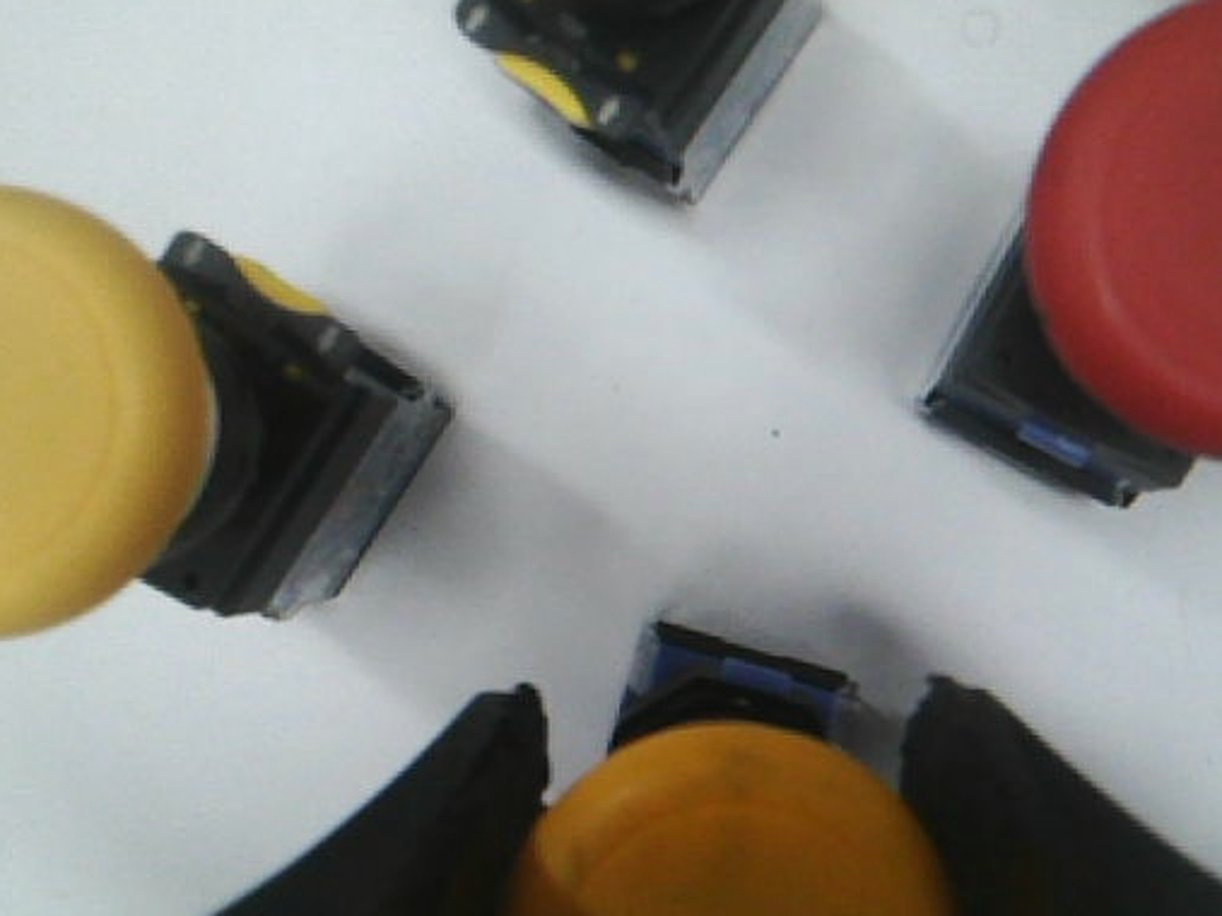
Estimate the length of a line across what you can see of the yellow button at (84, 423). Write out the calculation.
Physical size ≈ 3.3 cm
Endpoints: (84, 213), (84, 611)
Size in the image = 611 - 213 = 398 px
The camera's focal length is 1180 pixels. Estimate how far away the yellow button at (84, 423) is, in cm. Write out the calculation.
Depth = focal length * physical size / size in the image = 1180 * 3.3 / 398 = 9.8 cm
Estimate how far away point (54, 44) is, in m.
0.176
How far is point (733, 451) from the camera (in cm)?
17.1
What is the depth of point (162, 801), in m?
0.174
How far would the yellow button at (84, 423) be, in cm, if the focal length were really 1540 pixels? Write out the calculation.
Depth = focal length * physical size / size in the image = 1540 * 3.3 / 398 = 12.8 cm
